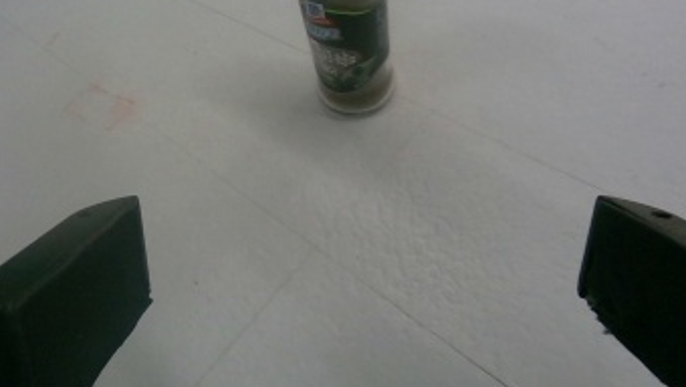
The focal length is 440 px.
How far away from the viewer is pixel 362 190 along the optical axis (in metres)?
0.204

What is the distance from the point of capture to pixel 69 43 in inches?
11.63

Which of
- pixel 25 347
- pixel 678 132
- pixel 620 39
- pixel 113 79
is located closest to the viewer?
pixel 25 347

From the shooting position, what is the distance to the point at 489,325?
0.168 metres

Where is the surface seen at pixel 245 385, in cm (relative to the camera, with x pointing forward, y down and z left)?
(16.6, 7.4, 3.8)

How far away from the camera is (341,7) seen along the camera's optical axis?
17.0 centimetres

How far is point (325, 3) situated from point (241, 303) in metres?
0.127

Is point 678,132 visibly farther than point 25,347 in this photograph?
Yes

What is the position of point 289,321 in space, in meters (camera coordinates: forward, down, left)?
(0.177, 0.052, 0.022)

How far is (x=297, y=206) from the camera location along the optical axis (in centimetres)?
20.5

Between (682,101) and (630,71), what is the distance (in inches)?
1.05

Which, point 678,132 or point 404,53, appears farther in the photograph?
point 404,53

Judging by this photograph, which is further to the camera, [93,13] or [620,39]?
[93,13]

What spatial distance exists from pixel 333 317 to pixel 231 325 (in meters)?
0.043

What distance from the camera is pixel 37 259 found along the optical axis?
65 mm

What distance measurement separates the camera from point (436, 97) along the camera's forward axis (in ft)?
0.745

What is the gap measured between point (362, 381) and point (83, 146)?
201 mm

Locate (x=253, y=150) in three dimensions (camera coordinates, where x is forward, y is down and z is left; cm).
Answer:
(22.5, -2.3, 4.7)

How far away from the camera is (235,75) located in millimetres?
256

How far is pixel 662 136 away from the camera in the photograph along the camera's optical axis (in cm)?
20.0

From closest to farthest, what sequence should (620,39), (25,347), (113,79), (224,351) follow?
(25,347)
(224,351)
(620,39)
(113,79)

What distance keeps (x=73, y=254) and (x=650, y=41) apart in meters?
0.271

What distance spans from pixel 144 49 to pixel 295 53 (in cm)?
10.6
